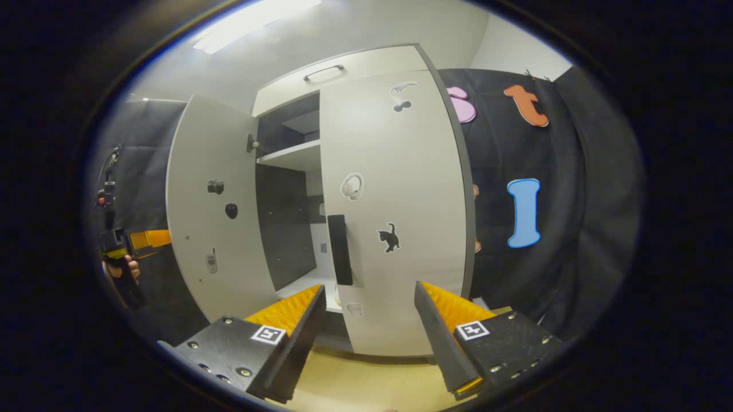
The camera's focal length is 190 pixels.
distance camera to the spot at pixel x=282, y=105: 399 millimetres
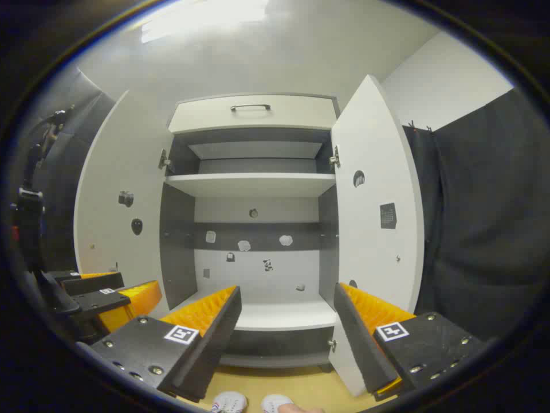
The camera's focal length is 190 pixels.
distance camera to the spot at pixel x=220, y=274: 676 millimetres
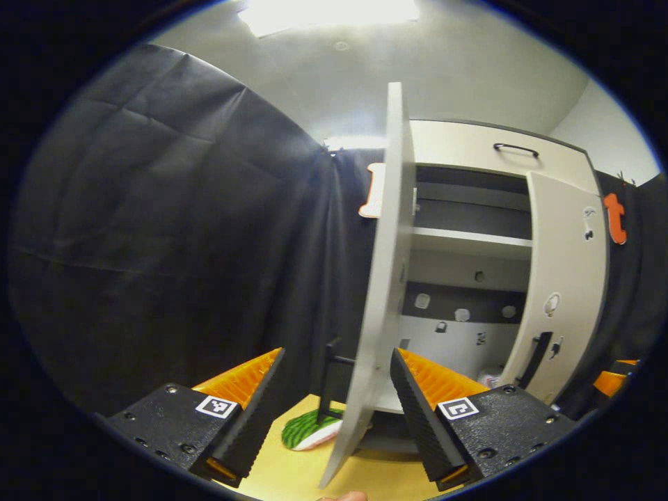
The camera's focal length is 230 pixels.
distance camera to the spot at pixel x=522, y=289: 492 millimetres
